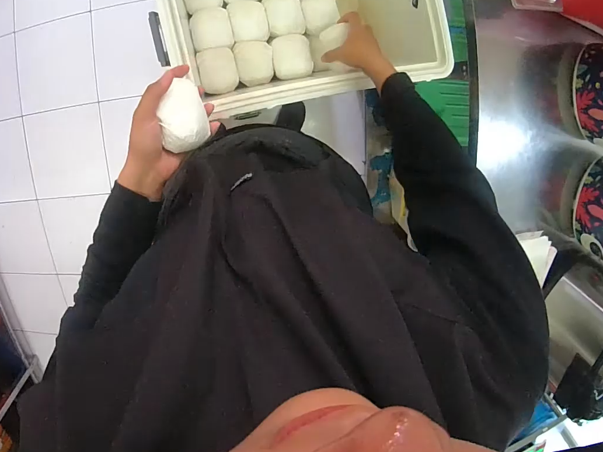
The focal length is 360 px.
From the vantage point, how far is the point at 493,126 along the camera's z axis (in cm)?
63.7

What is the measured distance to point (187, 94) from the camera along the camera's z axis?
365 mm

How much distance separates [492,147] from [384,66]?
32.1 centimetres

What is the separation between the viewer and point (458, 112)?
102.8 centimetres

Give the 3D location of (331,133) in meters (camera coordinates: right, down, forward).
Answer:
(0.132, -0.380, 1.468)

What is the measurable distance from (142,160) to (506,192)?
70.9cm

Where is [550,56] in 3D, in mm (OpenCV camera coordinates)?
(635, -377, 647)

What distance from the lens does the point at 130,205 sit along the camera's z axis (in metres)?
0.366

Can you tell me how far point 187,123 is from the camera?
366 mm

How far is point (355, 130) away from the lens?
1.378 m

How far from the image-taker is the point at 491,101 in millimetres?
623

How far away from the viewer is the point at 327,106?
142.4cm

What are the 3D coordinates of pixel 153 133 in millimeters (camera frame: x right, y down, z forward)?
(-157, -99, 352)

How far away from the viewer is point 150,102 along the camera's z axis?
0.338 meters
